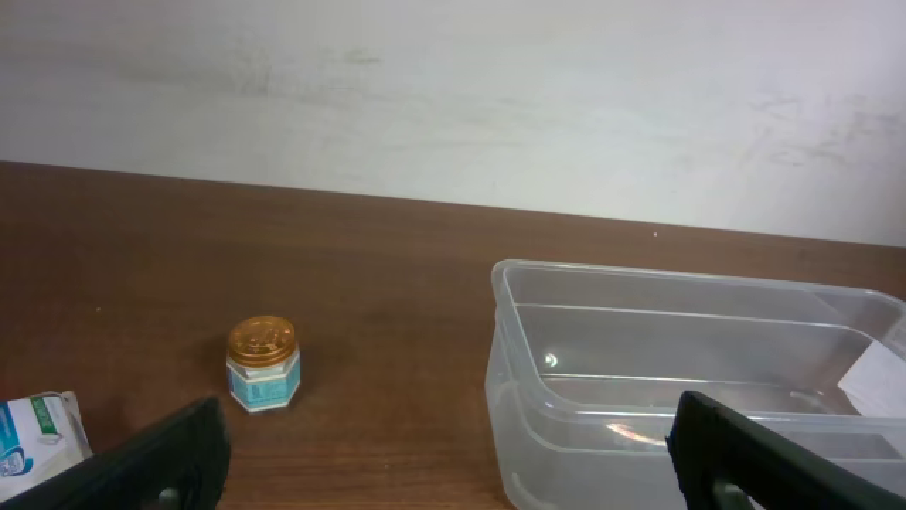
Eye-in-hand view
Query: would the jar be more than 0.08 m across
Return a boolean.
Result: False
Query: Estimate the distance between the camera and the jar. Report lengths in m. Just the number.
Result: 0.276
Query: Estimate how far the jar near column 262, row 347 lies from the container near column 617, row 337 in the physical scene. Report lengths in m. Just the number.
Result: 0.253
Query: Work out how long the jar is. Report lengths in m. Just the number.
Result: 0.059
